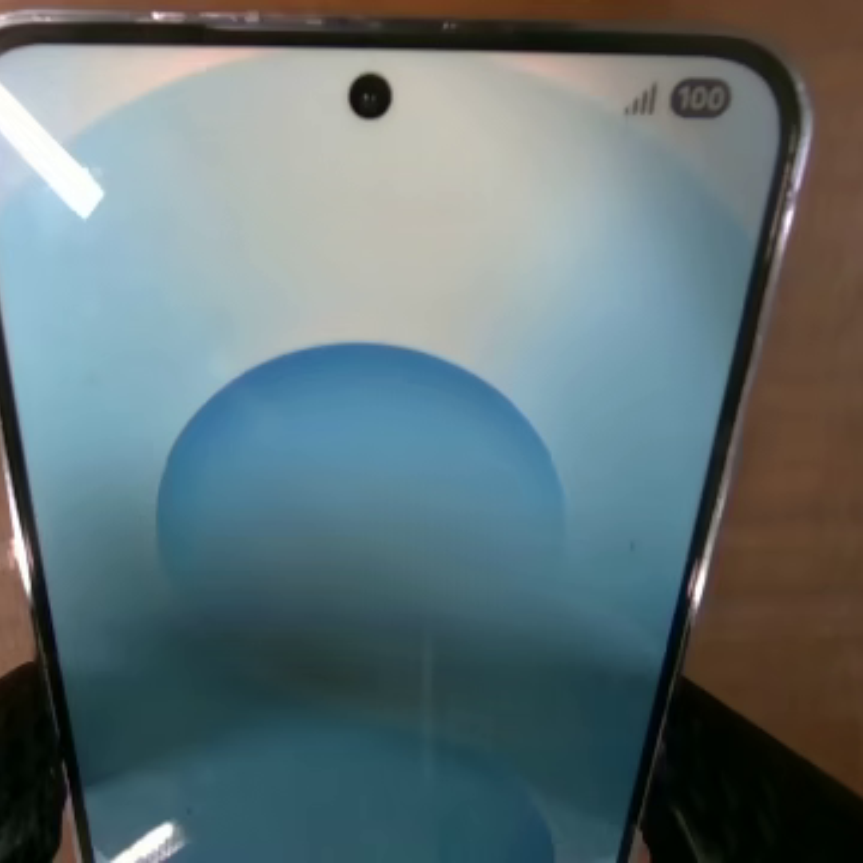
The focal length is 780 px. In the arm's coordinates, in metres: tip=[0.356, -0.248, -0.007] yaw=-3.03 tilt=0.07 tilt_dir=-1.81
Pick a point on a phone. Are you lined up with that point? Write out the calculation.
Phone: at (372, 250)
Where the gripper would land: (353, 709)
Error right in the image ≈ 0.001 m
Error up in the image ≈ 0.056 m
Image right, in the arm's axes = (cos(yaw), sin(yaw)) = (cos(-3.03), sin(-3.03)) = (-0.994, -0.111)
Image up, in the arm's axes = (-sin(yaw), cos(yaw)) = (0.111, -0.994)
Move = error right × image right + error up × image up = 0.001 × (-0.994, -0.111) + 0.056 × (0.111, -0.994) = (0.005, -0.056) m
New position = tip + move = (0.356, -0.248) + (0.005, -0.056) = (0.361, -0.304) m
Length of the move = √(0.005² + (-0.056)²) = 0.056 m
Lined up (within 0.02 m)? 0.056 ≥ 0.02, so no
